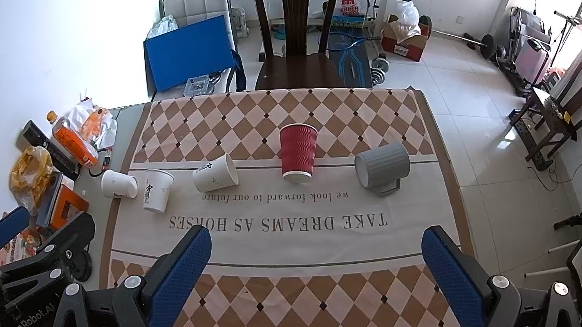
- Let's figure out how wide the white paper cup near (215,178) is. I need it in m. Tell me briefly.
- The white paper cup near (215,178) is approximately 0.062 m in width.
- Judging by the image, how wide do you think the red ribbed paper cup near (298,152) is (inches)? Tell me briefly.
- The real width of the red ribbed paper cup near (298,152) is roughly 3.0 in.
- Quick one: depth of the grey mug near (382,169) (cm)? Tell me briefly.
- In camera coordinates, the grey mug near (382,169) has a depth of 50.7 cm.
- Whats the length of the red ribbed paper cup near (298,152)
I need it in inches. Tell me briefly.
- At its longest, the red ribbed paper cup near (298,152) measures roughly 5.1 in.
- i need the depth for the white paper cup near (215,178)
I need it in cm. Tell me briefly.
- The camera sees the white paper cup near (215,178) at a depth of 49.9 cm.
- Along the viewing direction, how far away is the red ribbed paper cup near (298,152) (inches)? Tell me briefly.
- The red ribbed paper cup near (298,152) sits 20.6 in from the camera.
